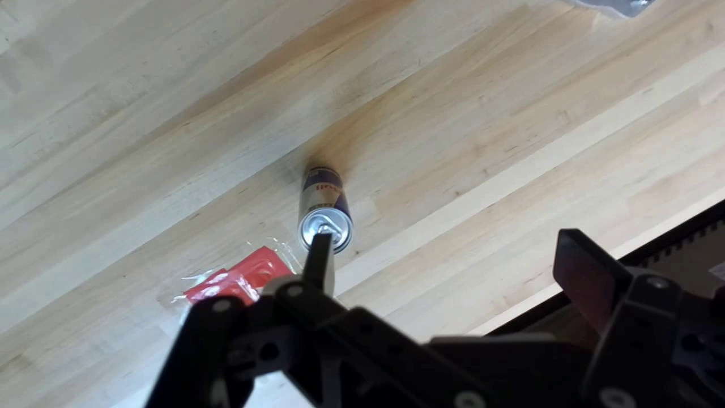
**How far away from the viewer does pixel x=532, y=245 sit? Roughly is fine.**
57 cm

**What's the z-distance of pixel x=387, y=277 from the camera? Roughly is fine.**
56 cm

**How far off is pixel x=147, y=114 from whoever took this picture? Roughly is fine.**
44 cm

